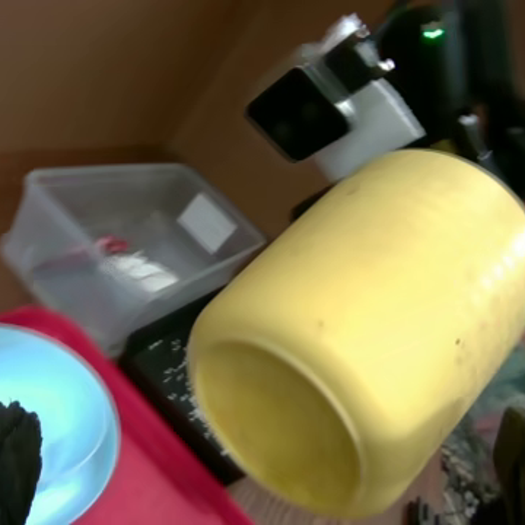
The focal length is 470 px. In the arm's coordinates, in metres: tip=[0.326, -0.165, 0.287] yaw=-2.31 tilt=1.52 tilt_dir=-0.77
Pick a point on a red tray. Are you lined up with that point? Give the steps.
Red tray: at (165, 490)
Going straight down, the gripper lands at: (262, 431)
Gap right in the picture ≈ 0.100 m, ignoring height (the point only appears left of the landing spot because of the viewpoint)
Gap up in the picture ≈ 0.197 m, ignoring height (the point only appears below the landing spot because of the viewpoint)
Picture right, in the arm's axes = (cos(yaw), sin(yaw)) = (cos(-2.31), sin(-2.31)) = (-0.674, -0.739)
Picture up, in the arm's axes = (-sin(yaw), cos(yaw)) = (0.739, -0.674)
Move = gap right × picture right + gap up × picture up = 0.100 × (-0.674, -0.739) + 0.197 × (0.739, -0.674) = (0.078, -0.207) m
Target = tip + move = (0.326, -0.165) + (0.078, -0.207) = (0.404, -0.372) m
Distance to move = √(0.078² + (-0.207)²) = 0.221 m
Lined up (within 0.02 m)? 0.221 ≥ 0.02, so no
